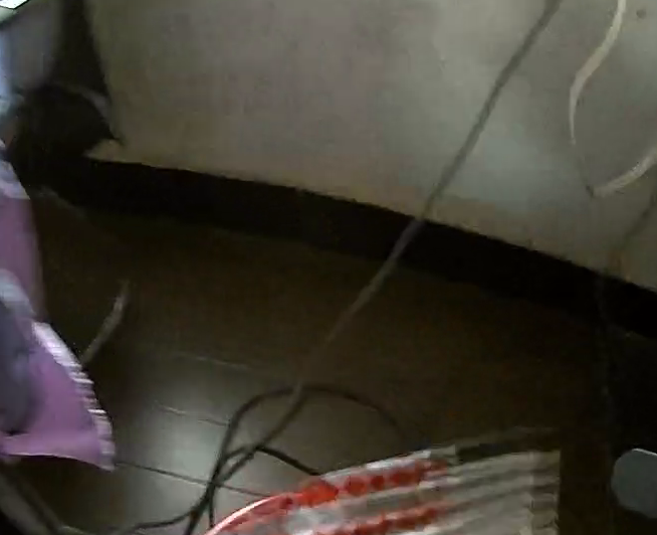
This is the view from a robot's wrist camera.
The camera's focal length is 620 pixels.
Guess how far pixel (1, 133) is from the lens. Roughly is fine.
22 in.

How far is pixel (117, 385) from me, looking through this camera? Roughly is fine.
36 in.

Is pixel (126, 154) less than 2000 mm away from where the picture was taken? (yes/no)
Yes.

